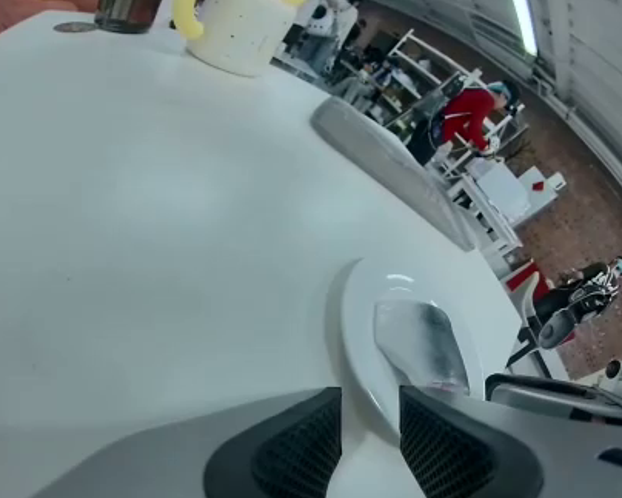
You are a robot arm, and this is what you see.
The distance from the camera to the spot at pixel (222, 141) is 187 mm.
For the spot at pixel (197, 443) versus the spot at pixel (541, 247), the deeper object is the spot at pixel (541, 247).
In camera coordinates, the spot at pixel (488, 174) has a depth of 1345 mm.
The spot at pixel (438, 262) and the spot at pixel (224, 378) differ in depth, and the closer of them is the spot at pixel (224, 378).
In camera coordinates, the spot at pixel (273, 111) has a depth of 270 mm.
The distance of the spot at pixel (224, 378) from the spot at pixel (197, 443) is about 31 mm.
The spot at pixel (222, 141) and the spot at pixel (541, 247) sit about 4087 mm from each other.
